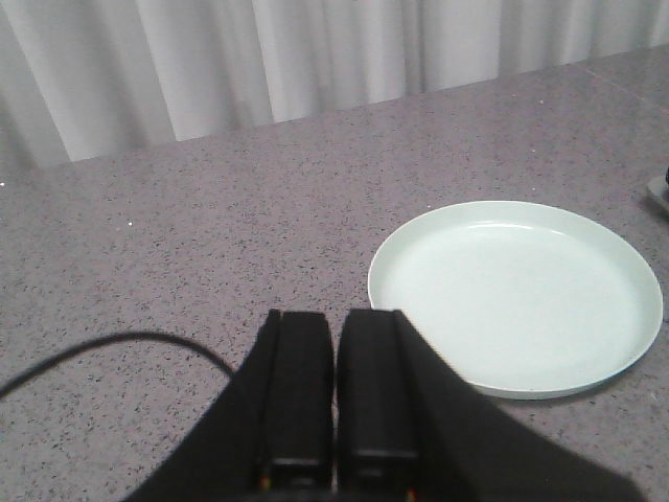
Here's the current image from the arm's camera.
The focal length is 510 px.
At what distance from the camera does the surface at <557, 423> appear? A rough figure will do. roughly 278 mm
How do the surface at <451, 279> and the surface at <463, 98> compare, which is closer to the camera? the surface at <451, 279>
What's the depth to the surface at <646, 457>? A rough figure will do. roughly 258 mm
